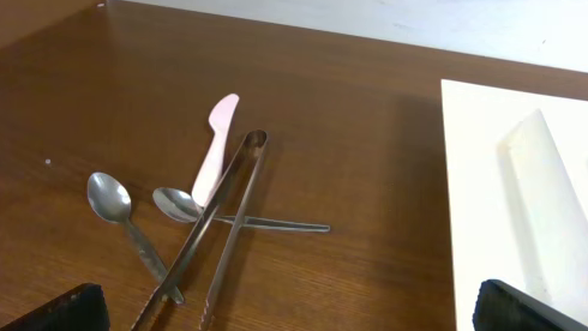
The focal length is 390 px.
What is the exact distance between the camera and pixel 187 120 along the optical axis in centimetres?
40.8

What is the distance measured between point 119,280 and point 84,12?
20.85 inches

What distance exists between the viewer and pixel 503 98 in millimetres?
371

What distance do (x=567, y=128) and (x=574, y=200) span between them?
120mm

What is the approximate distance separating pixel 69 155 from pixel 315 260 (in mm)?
249

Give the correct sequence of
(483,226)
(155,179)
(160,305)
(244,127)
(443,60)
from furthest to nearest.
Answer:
(443,60) → (244,127) → (155,179) → (483,226) → (160,305)

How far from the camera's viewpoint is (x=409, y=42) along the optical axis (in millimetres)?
574

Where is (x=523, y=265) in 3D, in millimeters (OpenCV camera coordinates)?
(169, 74, 284)

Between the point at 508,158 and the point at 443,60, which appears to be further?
the point at 443,60

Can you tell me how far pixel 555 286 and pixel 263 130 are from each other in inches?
10.91

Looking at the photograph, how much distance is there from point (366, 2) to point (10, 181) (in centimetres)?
48.3

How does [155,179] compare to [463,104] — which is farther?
[463,104]

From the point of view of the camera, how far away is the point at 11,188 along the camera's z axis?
1.061ft

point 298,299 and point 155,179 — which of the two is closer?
point 298,299

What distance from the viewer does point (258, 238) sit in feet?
0.969

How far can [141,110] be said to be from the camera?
16.48 inches

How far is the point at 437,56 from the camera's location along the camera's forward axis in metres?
0.548

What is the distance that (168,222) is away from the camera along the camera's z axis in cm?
30.3

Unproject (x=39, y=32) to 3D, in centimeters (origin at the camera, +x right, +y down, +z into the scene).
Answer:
(-37.0, -19.2, 56.0)

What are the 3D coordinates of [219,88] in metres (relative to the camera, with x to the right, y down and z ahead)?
(-0.088, -0.091, 0.460)

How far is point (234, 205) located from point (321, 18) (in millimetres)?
383

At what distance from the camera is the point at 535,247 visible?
295mm

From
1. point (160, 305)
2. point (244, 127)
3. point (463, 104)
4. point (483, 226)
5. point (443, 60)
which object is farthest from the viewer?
point (443, 60)
